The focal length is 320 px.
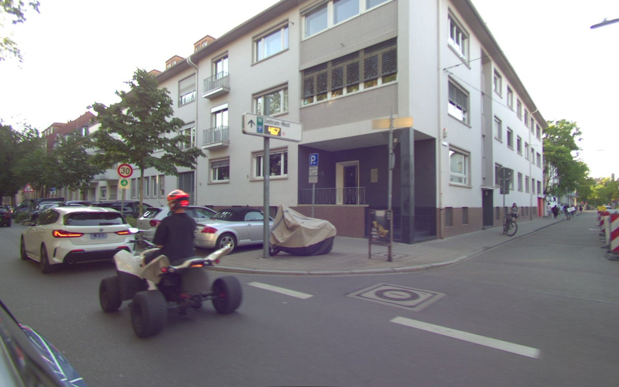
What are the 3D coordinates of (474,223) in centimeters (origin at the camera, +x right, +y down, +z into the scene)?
(886, 158, 1680)

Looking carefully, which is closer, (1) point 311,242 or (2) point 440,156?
(1) point 311,242

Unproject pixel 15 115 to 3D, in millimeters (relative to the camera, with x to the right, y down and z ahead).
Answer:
(-32198, -8320, 35779)

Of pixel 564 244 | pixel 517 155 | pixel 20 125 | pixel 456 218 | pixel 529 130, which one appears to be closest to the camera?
pixel 564 244

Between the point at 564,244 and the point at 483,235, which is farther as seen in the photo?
the point at 483,235

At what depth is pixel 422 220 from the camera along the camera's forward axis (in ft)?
43.8

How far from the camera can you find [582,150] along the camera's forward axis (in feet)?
176

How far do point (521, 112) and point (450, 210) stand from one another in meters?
20.3

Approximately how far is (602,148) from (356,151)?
27096 millimetres

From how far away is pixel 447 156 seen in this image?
1401cm

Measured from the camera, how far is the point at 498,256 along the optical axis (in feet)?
29.9

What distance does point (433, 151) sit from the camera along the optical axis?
1313 centimetres

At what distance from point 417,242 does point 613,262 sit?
5.10 meters

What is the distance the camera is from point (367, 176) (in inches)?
598

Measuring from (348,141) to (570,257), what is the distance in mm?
8378

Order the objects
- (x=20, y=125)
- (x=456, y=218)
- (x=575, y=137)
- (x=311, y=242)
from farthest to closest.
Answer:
(x=575, y=137)
(x=20, y=125)
(x=456, y=218)
(x=311, y=242)

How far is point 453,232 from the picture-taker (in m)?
14.3

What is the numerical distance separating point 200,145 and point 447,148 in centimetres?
1443

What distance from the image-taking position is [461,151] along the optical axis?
51.4 feet

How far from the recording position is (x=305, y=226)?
8440 mm

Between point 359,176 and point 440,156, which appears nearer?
point 440,156

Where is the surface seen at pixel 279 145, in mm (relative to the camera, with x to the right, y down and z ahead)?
(-1245, -2203, 15664)

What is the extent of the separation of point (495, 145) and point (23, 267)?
23433mm
